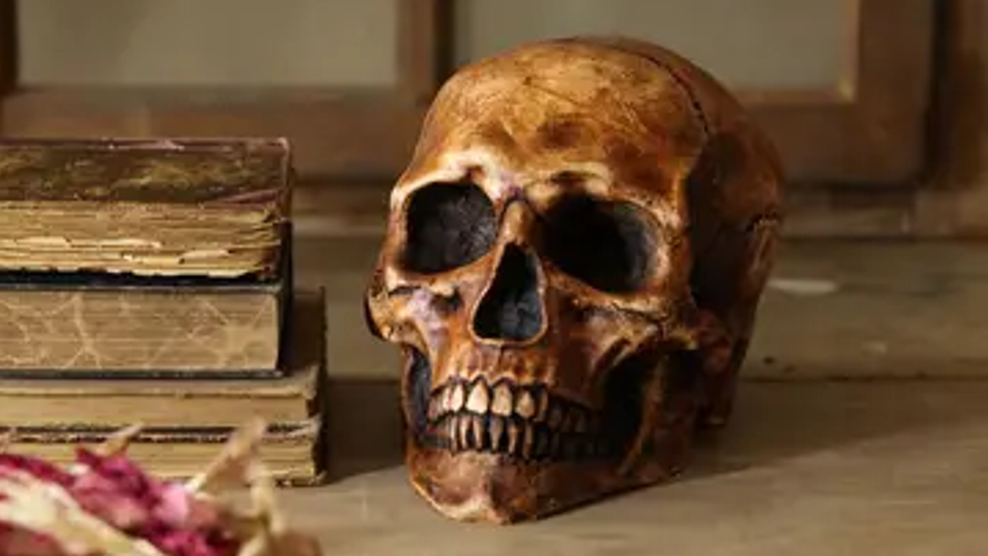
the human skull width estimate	0.16 meters.
